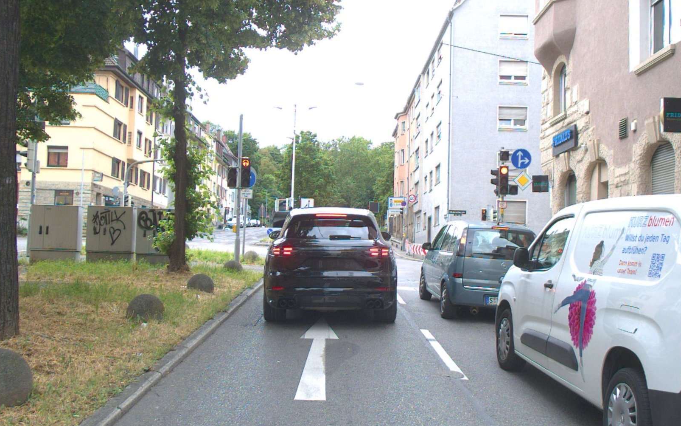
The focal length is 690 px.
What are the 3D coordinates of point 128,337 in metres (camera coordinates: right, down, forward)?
(-2.30, 1.29, 7.46)

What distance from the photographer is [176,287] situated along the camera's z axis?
41.7ft

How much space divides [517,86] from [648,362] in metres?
38.8

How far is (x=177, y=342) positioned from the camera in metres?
7.86

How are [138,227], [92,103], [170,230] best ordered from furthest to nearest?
1. [92,103]
2. [138,227]
3. [170,230]

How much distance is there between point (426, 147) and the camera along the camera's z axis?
53.9m

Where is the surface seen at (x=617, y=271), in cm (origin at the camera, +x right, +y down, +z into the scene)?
(206, 41, 508)

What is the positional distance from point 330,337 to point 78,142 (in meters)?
46.6

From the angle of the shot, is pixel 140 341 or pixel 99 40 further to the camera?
pixel 99 40

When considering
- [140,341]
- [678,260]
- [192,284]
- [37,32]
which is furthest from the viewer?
[192,284]

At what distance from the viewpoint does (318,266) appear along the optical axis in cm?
951

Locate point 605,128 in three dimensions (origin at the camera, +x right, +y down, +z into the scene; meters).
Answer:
(6.80, -2.07, 17.51)

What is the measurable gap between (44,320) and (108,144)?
49.0m

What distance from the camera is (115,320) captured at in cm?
878

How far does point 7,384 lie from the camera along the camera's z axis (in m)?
4.82

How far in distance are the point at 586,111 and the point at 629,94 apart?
262 centimetres

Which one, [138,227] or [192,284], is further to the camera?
[138,227]

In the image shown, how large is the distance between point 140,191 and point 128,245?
4797 cm

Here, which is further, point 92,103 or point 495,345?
point 92,103

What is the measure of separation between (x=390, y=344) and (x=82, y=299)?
437 centimetres

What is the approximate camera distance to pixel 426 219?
5349 cm

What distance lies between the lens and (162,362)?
6.97 meters

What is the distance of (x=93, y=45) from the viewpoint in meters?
8.65
